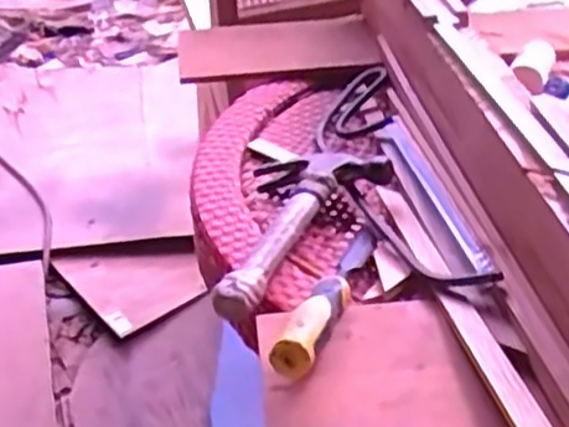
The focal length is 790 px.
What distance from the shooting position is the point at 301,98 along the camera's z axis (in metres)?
0.963

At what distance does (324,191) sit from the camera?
0.772 m

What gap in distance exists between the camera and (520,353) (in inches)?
22.77

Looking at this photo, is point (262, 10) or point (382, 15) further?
point (262, 10)

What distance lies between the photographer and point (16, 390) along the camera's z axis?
146.8 centimetres

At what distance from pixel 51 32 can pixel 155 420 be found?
1.846 m

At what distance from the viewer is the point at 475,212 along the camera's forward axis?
2.198 feet

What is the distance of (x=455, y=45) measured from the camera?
78.1 cm

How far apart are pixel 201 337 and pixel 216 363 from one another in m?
0.107

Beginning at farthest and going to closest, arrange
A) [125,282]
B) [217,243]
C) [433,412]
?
[125,282]
[217,243]
[433,412]

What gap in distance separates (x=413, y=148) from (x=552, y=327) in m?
0.287

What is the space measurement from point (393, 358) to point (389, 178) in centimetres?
22.5

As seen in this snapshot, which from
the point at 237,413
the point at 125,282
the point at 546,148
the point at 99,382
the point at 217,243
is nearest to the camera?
the point at 546,148

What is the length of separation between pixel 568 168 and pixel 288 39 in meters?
0.577

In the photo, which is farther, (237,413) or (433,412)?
(237,413)

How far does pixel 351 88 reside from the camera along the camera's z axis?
0.947 meters

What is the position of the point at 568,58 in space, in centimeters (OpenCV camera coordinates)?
(36.4, -19.8, 101.0)

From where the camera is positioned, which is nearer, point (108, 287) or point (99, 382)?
point (99, 382)

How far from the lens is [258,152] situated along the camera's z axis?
86.1 centimetres

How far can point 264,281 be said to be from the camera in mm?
667

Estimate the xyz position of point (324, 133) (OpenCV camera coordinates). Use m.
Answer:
(0.045, -0.090, 0.888)

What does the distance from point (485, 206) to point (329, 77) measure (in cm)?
39.2

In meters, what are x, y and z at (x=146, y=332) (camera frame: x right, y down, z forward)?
(-0.274, 0.236, 1.582)
